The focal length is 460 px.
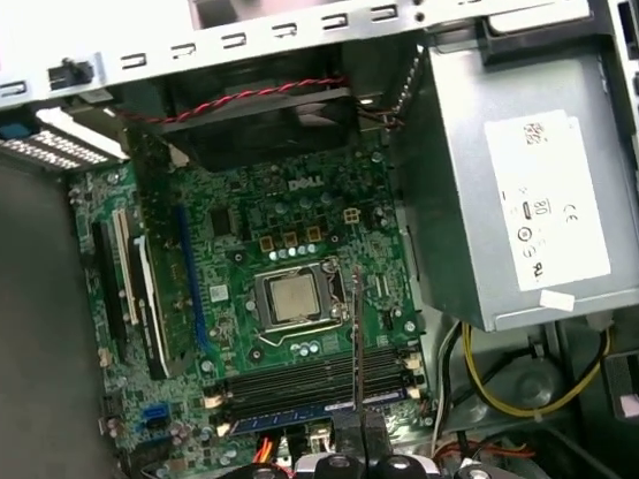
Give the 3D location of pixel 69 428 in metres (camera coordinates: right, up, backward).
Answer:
(-0.167, -0.126, -0.303)

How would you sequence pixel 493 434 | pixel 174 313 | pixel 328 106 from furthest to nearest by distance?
pixel 493 434 > pixel 174 313 > pixel 328 106

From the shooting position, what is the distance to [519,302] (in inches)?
8.03

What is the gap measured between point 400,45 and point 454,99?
1.48 inches

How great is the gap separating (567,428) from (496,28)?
298 millimetres

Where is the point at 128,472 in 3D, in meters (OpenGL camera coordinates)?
(-0.132, -0.161, -0.313)

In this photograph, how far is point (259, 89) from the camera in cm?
21.1

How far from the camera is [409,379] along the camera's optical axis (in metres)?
0.330

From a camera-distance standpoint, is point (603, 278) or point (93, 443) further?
point (93, 443)

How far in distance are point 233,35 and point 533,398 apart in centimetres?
33.1

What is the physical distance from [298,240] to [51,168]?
0.613ft

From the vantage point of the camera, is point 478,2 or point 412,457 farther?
point 478,2

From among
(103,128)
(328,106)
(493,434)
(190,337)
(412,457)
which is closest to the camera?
(412,457)

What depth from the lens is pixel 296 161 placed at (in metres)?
0.355

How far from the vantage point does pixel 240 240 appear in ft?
1.151

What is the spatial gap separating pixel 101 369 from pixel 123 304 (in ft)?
0.173

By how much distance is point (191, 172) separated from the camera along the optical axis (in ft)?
1.168

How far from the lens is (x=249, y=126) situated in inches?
9.42

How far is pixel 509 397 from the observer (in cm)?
34.8

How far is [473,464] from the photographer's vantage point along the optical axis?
0.108 metres

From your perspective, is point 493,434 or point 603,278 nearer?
point 603,278

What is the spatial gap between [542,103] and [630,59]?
0.040 m

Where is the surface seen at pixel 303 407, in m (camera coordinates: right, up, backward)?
(-0.012, -0.125, -0.338)
